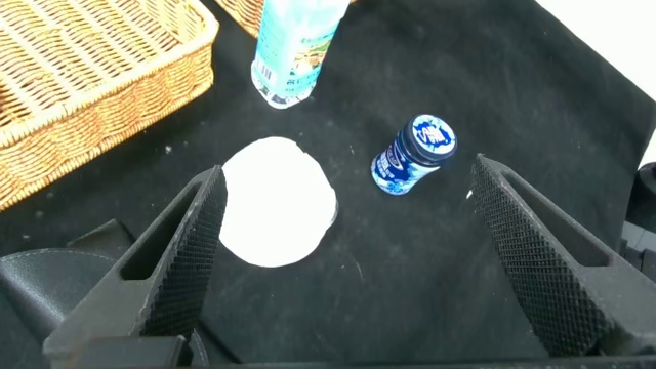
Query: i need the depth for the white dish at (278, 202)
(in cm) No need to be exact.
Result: About 27 centimetres.
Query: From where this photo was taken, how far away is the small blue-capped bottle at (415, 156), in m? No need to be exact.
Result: About 0.28 metres.
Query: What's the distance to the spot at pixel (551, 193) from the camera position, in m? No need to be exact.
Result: About 0.42 metres.
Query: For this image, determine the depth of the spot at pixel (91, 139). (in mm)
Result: About 249 millimetres.
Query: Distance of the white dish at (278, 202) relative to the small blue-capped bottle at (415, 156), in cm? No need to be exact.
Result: About 12 centimetres.
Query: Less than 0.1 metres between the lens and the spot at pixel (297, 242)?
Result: No.
